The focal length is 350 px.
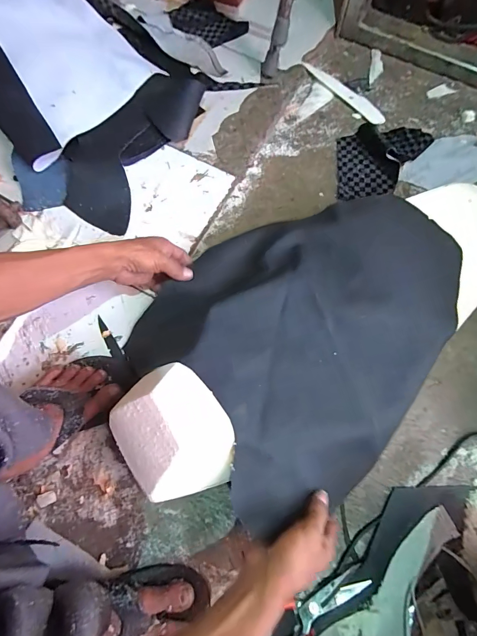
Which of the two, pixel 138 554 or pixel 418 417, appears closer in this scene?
pixel 138 554

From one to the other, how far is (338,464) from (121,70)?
0.84 metres

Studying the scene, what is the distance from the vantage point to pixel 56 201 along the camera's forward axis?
0.66m

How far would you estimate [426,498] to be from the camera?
528 mm

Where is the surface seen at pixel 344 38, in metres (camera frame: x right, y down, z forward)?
(0.251, -0.663, 0.822)

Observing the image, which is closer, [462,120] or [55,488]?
[55,488]

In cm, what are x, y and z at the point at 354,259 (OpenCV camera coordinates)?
(17.8, -9.0, 53.3)

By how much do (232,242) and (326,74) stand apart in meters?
0.52

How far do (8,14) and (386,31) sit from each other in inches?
32.66

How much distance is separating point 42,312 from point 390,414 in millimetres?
577

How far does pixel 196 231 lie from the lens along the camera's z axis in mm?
661

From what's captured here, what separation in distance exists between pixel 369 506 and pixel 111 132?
81.7 centimetres

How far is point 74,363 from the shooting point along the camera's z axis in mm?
568

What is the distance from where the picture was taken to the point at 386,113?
0.76 metres

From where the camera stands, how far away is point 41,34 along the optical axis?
0.75m

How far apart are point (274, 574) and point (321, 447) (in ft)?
0.49

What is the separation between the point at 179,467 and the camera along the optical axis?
1.362 feet

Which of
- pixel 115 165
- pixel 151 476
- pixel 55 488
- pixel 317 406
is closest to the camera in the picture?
pixel 151 476

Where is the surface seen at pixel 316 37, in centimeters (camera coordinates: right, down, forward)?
(18.3, -65.9, 81.4)

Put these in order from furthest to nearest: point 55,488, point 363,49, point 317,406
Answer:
1. point 363,49
2. point 55,488
3. point 317,406

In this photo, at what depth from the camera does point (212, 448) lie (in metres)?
0.41

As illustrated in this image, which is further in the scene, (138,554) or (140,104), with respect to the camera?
(140,104)

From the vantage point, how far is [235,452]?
1.397 ft
